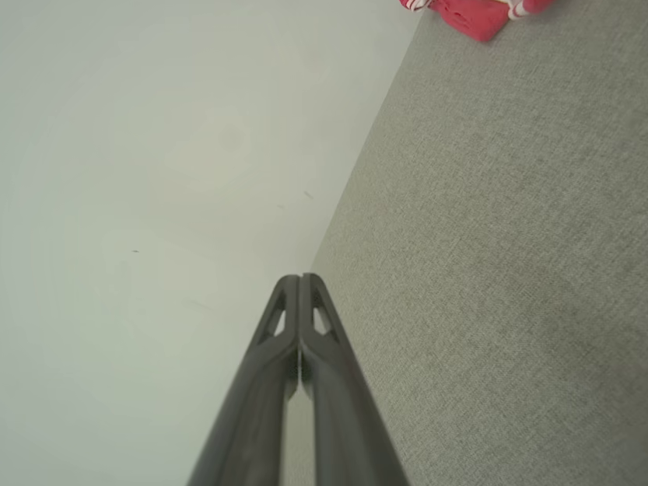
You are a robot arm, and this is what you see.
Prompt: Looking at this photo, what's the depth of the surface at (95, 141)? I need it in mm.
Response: 549

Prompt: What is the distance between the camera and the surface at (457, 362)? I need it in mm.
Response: 195

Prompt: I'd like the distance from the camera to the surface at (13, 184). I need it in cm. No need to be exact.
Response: 55

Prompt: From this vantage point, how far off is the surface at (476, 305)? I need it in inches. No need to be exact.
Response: 8

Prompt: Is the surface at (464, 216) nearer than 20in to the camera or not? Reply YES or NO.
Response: YES.

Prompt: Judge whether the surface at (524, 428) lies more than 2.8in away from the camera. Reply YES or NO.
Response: YES.

